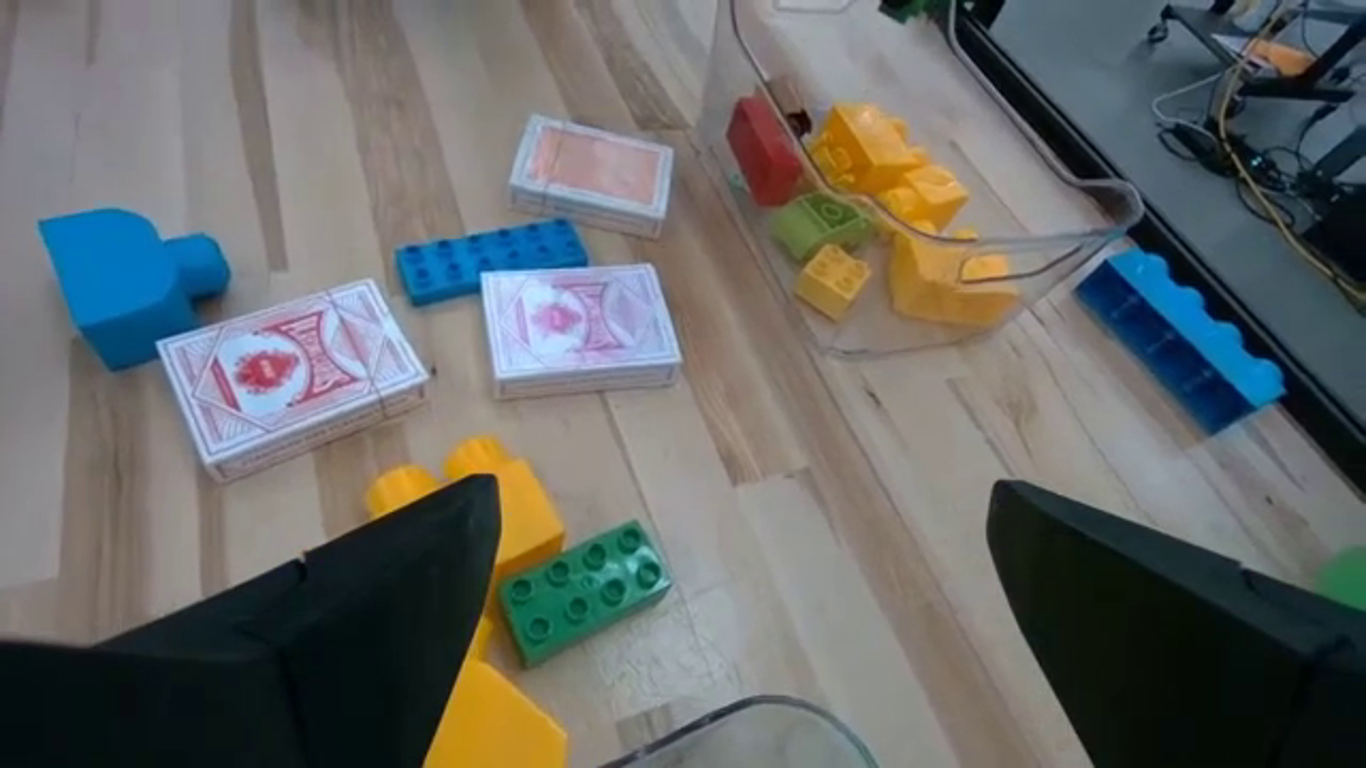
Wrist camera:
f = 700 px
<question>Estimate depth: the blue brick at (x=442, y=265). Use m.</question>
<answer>0.36 m</answer>
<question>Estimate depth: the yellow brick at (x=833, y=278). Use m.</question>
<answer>0.38 m</answer>
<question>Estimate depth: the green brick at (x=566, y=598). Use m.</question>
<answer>0.27 m</answer>
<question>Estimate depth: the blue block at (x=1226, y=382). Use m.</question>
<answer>0.42 m</answer>
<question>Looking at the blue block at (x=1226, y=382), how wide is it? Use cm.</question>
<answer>5 cm</answer>
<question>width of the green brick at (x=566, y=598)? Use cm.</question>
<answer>3 cm</answer>
